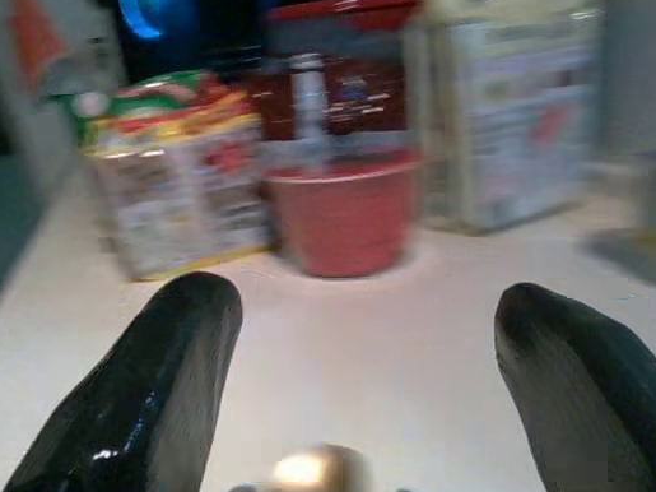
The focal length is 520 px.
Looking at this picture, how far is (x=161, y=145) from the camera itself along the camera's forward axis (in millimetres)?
412

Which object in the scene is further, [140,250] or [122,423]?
[140,250]

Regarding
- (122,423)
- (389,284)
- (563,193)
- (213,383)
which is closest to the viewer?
(122,423)

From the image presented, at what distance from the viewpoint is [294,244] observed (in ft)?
1.323

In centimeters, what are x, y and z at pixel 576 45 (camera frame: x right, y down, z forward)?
(20.3, -16.4, 42.7)

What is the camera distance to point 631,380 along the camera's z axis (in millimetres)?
66

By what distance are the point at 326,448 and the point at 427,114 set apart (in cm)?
31.3

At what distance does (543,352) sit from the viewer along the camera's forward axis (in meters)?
0.082

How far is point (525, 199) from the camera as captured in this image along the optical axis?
17.70 inches

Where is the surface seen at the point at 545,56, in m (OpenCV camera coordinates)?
(0.174, -0.151, 0.418)

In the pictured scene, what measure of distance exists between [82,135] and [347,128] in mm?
236

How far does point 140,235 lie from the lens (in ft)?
1.379

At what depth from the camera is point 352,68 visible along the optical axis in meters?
0.459

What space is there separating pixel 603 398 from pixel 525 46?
1.321 ft

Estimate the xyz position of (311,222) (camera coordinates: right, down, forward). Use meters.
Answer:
(-0.012, -0.017, 0.381)

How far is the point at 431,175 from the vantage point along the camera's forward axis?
18.32 inches

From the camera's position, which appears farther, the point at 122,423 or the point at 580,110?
the point at 580,110

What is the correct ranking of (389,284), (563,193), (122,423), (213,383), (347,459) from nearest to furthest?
(122,423)
(213,383)
(347,459)
(389,284)
(563,193)

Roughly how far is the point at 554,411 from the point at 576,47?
0.431 m

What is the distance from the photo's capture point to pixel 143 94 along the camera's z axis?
492 millimetres

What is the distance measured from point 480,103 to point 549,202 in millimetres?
120

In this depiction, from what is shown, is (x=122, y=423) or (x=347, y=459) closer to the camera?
(x=122, y=423)

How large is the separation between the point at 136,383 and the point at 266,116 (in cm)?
41.2
